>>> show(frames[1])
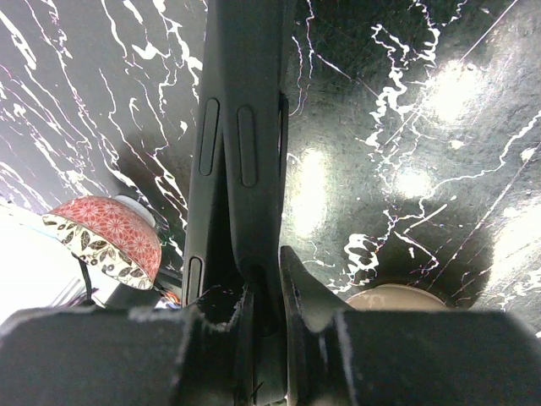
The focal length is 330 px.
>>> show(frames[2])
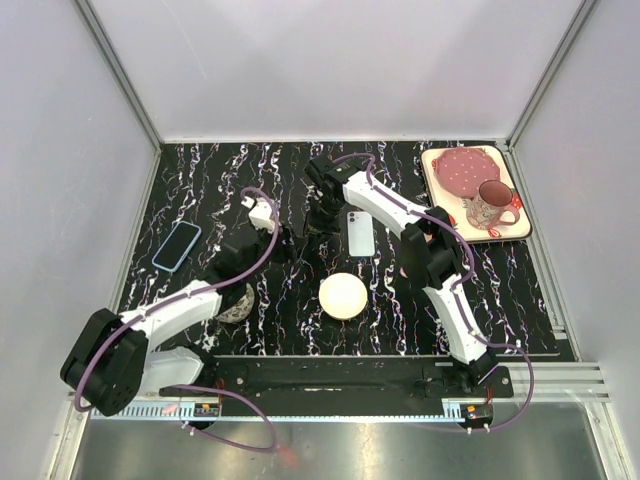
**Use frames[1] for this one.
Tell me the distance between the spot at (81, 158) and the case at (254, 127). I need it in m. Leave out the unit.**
0.29

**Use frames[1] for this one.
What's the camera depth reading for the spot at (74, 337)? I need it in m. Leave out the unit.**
0.03

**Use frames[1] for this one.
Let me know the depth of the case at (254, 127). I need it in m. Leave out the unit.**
0.07

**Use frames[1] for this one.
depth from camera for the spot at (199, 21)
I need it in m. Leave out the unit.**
0.15

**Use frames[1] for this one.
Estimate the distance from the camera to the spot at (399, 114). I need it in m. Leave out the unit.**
0.15

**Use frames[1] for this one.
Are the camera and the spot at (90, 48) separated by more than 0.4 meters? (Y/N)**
N

